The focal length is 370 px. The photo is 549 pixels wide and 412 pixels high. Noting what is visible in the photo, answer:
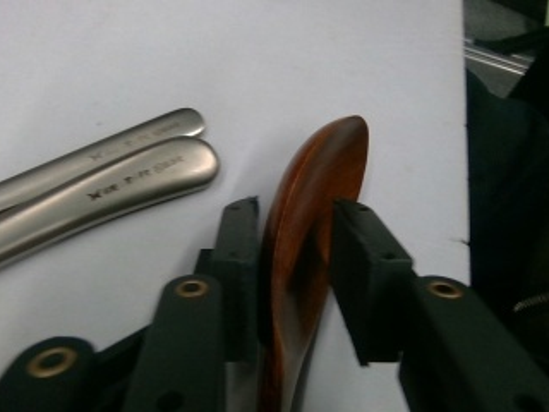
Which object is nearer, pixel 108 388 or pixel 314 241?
pixel 108 388

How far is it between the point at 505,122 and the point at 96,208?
0.262 metres

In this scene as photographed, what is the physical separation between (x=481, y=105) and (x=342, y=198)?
0.209m

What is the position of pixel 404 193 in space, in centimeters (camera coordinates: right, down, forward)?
(4.5, -0.4, 13.1)

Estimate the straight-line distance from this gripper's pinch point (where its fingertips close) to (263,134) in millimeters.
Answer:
39

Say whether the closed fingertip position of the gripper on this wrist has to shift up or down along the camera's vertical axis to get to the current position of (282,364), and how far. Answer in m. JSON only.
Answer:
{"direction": "down", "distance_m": 0.027}

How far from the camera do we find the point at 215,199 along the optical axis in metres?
0.118

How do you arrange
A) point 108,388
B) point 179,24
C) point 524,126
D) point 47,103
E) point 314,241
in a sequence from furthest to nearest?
point 524,126, point 179,24, point 47,103, point 314,241, point 108,388

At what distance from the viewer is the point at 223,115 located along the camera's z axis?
0.132 meters

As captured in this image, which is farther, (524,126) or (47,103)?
(524,126)

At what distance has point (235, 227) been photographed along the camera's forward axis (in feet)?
0.277

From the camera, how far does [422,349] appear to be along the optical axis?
0.062 m

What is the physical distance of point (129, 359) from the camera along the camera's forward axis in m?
0.062

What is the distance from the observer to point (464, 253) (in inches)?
4.93

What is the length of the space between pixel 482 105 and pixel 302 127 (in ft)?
0.595

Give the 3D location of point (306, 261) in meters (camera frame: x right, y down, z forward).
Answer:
(0.008, 0.014, 0.094)

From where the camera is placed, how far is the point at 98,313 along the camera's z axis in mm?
98

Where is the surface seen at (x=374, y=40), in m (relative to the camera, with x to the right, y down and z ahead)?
(0.043, -0.072, 0.163)

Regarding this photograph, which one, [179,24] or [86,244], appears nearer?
[86,244]

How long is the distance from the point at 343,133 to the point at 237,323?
6.5cm

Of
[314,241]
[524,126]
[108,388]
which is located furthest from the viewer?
[524,126]

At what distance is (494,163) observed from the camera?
0.237 m

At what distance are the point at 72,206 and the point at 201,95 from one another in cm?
6.0

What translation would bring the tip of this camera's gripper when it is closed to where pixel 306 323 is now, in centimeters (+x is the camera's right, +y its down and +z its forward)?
(0.2, 2.1, -2.2)

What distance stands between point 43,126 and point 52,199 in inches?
1.26

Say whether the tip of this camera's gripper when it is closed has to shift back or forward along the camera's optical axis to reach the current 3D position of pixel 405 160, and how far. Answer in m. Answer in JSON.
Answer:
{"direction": "forward", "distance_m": 0.024}

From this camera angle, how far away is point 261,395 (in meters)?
0.080
